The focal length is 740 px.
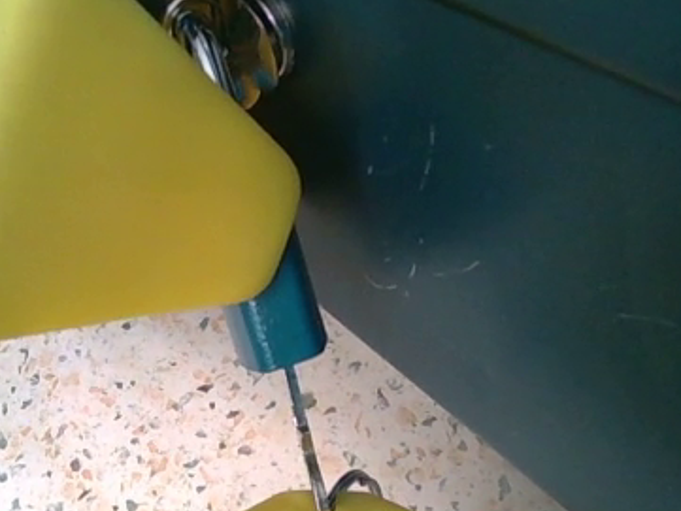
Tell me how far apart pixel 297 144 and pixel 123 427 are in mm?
93

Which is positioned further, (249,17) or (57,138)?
(249,17)

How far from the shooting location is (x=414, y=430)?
14.6 centimetres

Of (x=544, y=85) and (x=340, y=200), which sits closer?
(x=544, y=85)

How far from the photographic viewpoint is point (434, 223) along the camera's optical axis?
0.08 meters

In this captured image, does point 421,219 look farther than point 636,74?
Yes

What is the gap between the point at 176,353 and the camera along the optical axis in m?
0.16

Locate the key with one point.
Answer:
[304, 432]

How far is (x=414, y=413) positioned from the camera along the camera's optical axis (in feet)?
0.48

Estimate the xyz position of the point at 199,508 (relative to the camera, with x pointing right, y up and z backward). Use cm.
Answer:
(-2.8, -5.1, -14.6)

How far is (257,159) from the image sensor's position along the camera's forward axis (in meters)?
0.07

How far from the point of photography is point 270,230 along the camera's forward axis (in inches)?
3.02

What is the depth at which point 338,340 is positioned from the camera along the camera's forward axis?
15.9cm

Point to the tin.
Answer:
[619,83]

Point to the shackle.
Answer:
(210, 55)

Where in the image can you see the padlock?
(274, 319)

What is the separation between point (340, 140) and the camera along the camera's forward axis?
85 mm

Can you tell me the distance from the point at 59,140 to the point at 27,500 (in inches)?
4.94

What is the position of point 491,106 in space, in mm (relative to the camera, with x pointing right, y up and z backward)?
(13, 13, -66)

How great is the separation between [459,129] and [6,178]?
40 mm
